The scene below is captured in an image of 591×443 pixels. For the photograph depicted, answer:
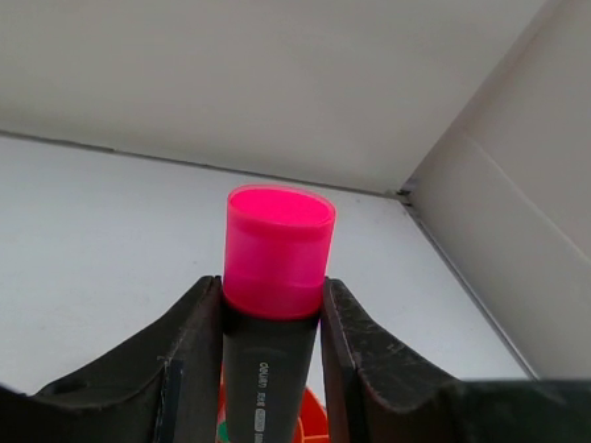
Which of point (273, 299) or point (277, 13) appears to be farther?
point (277, 13)

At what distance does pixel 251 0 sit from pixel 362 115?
0.26m

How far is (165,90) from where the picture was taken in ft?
1.95

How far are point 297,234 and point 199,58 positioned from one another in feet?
1.68

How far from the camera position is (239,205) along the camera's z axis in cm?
12.5

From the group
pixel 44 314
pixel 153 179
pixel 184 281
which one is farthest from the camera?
pixel 153 179

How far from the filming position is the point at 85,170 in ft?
1.82

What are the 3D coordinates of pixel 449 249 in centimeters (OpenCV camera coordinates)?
(26.7, 5.0, 89.7)

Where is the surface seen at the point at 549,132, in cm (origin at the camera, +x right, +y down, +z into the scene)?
(37.9, -13.3, 76.9)

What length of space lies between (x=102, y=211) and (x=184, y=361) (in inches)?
18.59

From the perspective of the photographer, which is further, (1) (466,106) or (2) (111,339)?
(1) (466,106)

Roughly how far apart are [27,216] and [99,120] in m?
0.17

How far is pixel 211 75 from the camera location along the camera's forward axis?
606mm

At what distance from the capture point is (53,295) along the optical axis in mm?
420

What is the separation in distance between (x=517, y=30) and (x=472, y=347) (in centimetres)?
46.0

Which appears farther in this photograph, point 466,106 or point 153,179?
point 466,106

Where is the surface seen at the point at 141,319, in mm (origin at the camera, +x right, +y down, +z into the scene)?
(-134, 86, 447)

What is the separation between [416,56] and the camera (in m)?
0.71

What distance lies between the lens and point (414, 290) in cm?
71.0

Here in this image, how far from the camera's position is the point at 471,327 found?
71.7 centimetres

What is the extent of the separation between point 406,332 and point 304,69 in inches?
13.83

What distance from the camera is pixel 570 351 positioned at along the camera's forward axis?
2.380 feet

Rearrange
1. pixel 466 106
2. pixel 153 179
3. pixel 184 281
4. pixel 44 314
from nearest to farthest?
pixel 44 314, pixel 184 281, pixel 153 179, pixel 466 106
